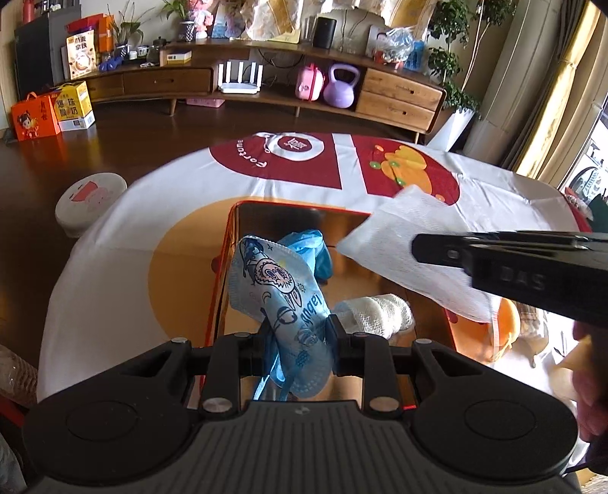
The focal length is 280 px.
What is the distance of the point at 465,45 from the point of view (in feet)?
3.903

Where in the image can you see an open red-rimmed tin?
[223,288]

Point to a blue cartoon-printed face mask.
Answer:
(278, 288)

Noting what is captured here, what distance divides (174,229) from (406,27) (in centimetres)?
177.3

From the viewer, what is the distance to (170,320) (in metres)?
0.229

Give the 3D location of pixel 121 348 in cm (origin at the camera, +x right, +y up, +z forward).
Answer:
(-15.6, -8.2, 20.2)

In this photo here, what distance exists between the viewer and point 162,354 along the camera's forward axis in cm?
8.4

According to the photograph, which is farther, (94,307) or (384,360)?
(94,307)

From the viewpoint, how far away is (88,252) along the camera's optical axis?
0.255 metres

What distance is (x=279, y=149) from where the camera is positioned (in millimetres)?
441

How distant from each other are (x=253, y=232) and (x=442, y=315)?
192mm

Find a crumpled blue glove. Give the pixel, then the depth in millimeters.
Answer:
(311, 250), 247 millimeters

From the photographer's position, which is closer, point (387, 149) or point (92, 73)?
point (387, 149)

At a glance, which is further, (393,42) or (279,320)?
(393,42)

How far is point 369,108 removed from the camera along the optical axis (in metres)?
1.476

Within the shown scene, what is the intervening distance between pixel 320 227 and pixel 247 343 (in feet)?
0.652

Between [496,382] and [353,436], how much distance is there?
4.2 centimetres

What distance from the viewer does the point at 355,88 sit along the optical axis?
142.8cm

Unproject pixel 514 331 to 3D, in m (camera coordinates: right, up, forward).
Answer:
(0.238, -0.088, 0.243)

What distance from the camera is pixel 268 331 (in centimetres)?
12.3
